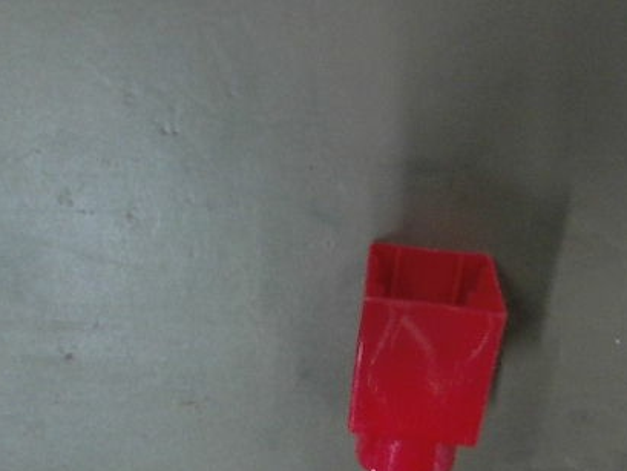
Question: What's the camera depth reading for the surface at column 256, row 286? Roughly is fine. Spell it out.
Answer: one hundred ninety millimetres

Question: Which one is deeper in the image, the surface at column 242, row 174 or the surface at column 308, row 451?
Answer: the surface at column 308, row 451

Question: Quick one: depth of the surface at column 587, row 350? Roughly is fine. Spell it out.
Answer: one hundred eighty-six millimetres

Question: How long would a straight line from the surface at column 587, row 350 to the surface at column 308, row 451 be? Roughly is fine. Spell it out.
Answer: eighty-five millimetres

Question: Camera distance of the surface at column 497, row 39? Roughly is fine. Spell it out.
Answer: one hundred fifty-eight millimetres

Question: the depth at the surface at column 249, row 46? Roughly is fine. Spell it out.
Answer: one hundred sixty-five millimetres

